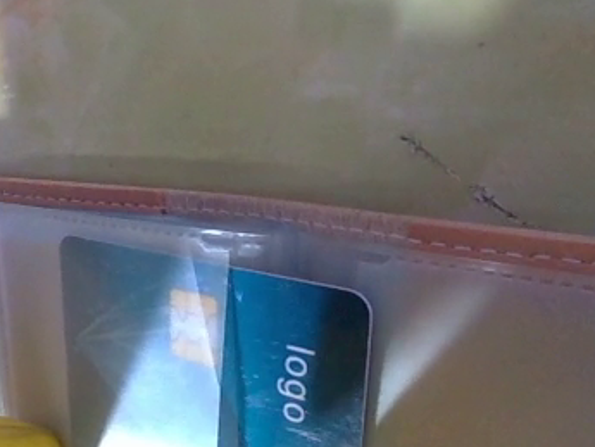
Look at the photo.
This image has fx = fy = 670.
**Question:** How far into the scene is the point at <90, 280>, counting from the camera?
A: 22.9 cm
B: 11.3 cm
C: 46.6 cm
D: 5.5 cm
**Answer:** B

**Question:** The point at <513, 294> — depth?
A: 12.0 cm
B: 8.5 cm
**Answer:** B

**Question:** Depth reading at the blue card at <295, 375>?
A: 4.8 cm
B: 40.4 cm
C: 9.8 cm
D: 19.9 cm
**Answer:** C

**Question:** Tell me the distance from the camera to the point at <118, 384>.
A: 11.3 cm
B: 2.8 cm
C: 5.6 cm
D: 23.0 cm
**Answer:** A

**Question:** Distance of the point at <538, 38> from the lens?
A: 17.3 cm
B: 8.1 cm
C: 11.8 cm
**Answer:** B

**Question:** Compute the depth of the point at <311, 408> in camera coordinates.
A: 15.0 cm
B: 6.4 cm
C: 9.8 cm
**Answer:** C

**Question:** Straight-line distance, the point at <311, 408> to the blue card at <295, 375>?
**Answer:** 0.5 cm.

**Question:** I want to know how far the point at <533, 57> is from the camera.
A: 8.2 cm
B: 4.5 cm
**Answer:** A

